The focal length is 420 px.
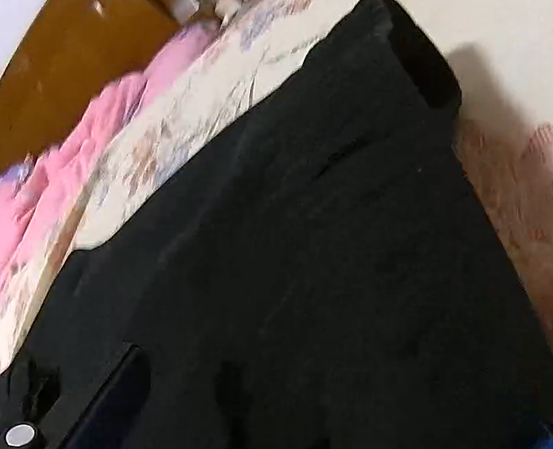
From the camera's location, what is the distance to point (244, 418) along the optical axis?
5.69 inches

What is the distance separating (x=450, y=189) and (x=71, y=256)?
15.60 inches

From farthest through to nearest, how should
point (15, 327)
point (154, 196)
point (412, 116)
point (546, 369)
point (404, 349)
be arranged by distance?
point (15, 327) → point (154, 196) → point (412, 116) → point (404, 349) → point (546, 369)

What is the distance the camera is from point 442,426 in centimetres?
8.5

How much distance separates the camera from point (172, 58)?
1397mm

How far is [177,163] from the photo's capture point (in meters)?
0.371

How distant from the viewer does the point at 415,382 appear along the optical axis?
0.314 feet

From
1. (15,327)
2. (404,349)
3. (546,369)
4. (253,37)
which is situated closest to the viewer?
(546,369)

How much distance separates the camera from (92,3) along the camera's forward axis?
5.108ft

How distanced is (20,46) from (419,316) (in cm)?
226.6

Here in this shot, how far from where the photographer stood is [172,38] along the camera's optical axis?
1606mm

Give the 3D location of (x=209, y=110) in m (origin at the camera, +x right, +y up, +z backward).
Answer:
(-0.063, 0.107, -0.386)

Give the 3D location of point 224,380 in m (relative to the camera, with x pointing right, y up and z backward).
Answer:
(-0.021, -0.062, -0.161)

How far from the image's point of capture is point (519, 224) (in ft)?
0.400

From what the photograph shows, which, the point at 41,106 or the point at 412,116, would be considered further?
the point at 41,106

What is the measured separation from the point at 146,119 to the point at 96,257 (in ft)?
0.862

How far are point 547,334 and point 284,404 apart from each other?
3.44 inches

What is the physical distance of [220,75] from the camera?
16.48 inches

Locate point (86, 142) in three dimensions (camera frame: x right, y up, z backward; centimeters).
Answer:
(-68.4, 29.2, -139.7)

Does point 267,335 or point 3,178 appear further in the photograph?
point 3,178

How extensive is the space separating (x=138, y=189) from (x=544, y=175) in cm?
37.9

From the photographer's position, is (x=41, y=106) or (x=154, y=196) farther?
(x=41, y=106)

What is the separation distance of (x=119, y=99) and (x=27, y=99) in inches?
34.06
